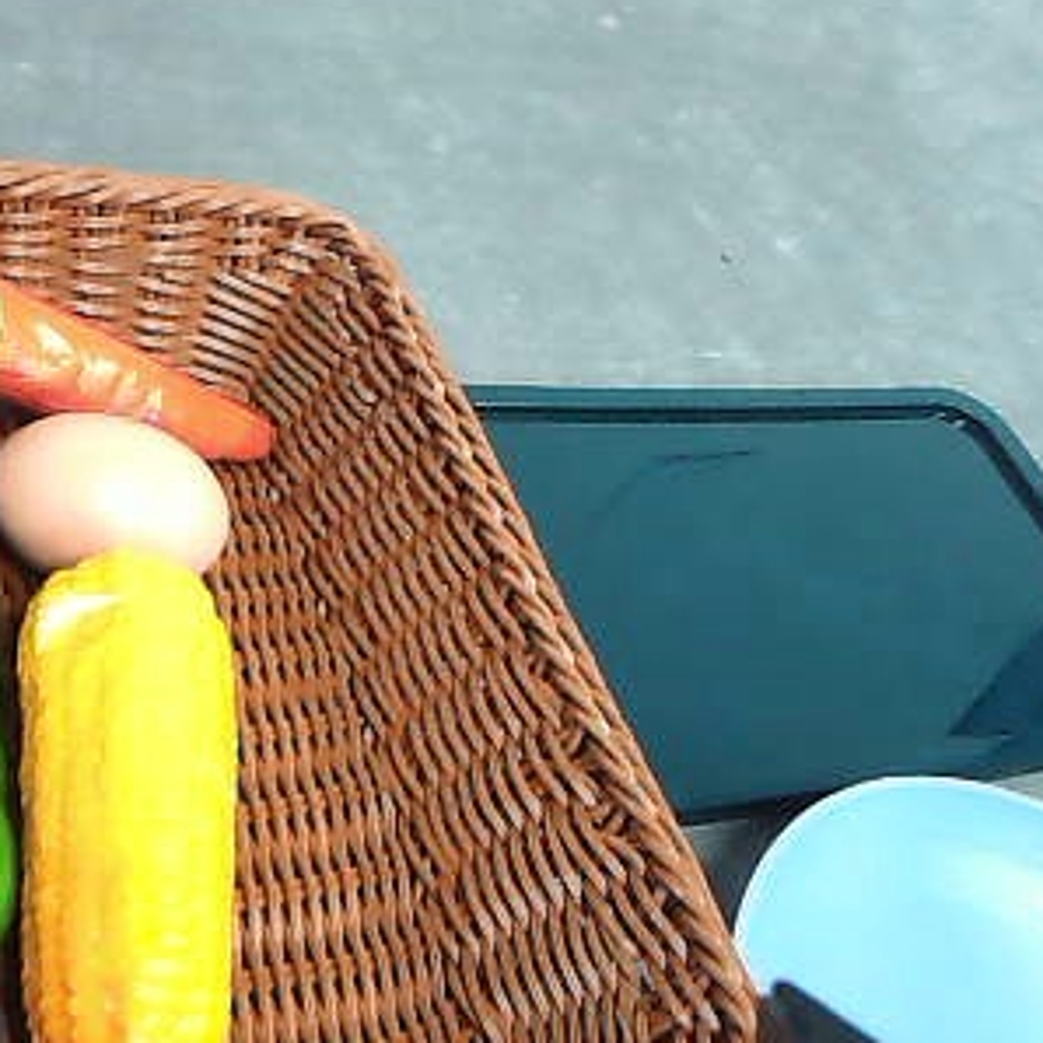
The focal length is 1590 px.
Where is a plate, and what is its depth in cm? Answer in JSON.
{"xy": [967, 922], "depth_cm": 46.6}
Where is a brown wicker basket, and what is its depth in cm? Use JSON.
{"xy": [491, 1009], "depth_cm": 37.3}
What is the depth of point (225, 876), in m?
0.329
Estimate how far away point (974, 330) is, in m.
0.689
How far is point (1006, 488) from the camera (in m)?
0.618
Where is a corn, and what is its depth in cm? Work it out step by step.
Location: (127, 649)
Edge pixels: (25, 865), (231, 863)
Apparent size = √((231 - 25)² + (865 - 863)²) = 206 px
Real size ≈ 4.2 cm
Depth = focal length · real size / apparent size = 1590 · 4.2 / 206 = 32.4 cm
